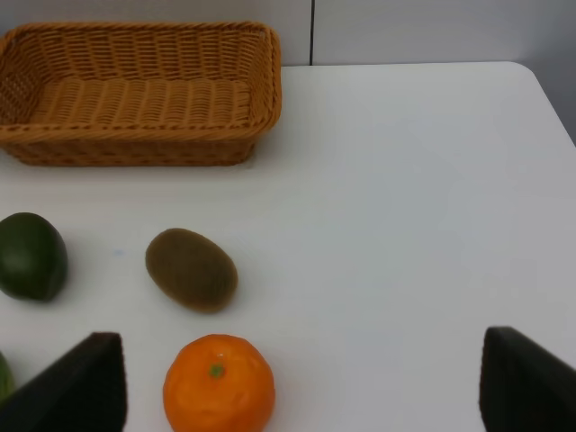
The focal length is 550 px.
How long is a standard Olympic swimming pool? A standard Olympic swimming pool is 50 metres long.
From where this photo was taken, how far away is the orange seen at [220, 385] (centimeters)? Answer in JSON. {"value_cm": 33.7}
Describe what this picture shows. A brown woven basket sits on a white surface with an orange, a brown kiwi-like fruit and a dark green fruit in front of it, and dark gripper fingers show at the bottom.
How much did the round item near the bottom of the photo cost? Can't tell from the photo.
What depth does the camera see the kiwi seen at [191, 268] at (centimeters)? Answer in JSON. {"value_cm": 41.5}
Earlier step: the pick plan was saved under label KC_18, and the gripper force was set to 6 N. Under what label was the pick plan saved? The pick plan was saved under the label KC_18.
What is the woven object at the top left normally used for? It is normally used for holding or carrying things such as fruit or bread.
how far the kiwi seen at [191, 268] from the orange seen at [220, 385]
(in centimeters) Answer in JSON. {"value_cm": 10.6}
